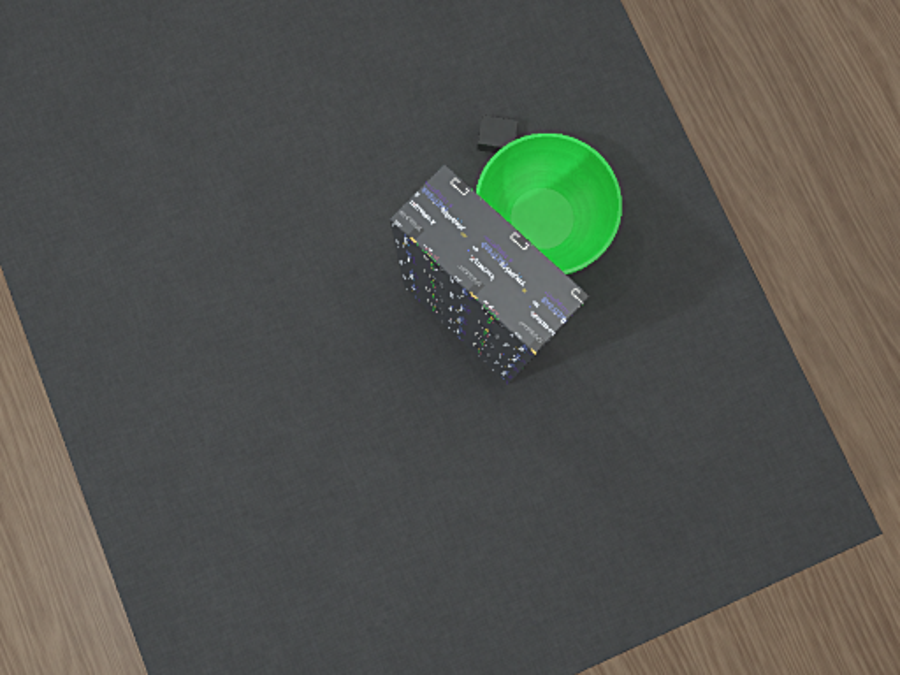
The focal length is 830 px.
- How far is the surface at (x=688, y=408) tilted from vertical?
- 90 degrees
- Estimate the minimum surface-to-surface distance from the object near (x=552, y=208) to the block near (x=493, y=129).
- 1.5 centimetres
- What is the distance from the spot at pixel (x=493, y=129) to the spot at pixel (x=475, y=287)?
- 31.2 centimetres
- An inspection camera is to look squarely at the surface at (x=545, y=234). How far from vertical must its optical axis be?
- 0 degrees
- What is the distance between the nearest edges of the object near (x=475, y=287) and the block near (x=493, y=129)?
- 11.0 centimetres
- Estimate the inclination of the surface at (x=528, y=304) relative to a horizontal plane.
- 0 degrees
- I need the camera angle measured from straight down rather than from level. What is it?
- 8 degrees
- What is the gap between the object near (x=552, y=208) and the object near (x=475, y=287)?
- 2.0 centimetres
